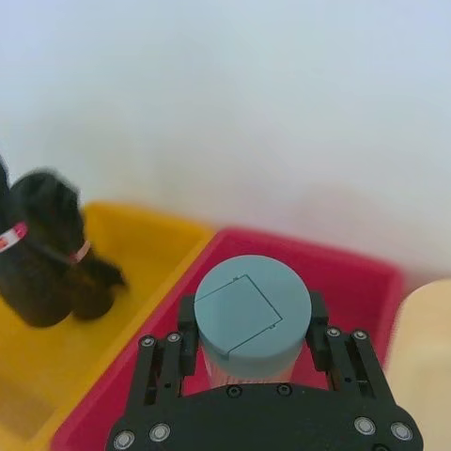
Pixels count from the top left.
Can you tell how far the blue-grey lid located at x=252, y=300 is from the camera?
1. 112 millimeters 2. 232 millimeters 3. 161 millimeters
3.
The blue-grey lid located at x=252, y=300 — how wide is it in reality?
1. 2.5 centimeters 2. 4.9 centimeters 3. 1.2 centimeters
2.
